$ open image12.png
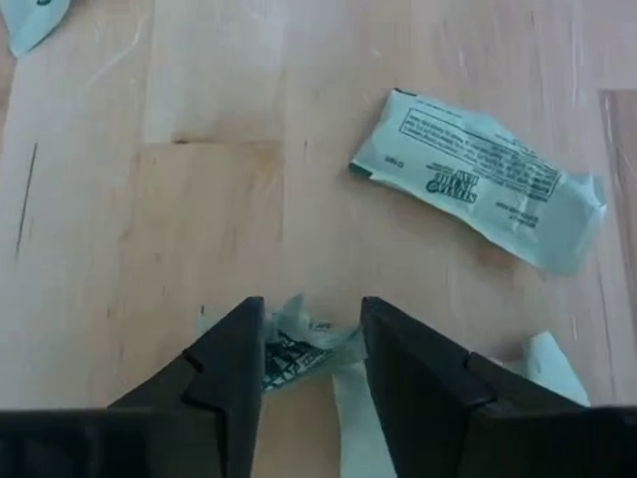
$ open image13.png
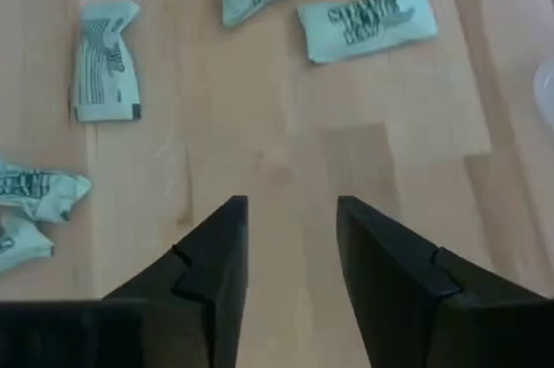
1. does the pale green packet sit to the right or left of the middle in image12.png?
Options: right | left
right
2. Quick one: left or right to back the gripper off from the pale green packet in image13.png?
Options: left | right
left
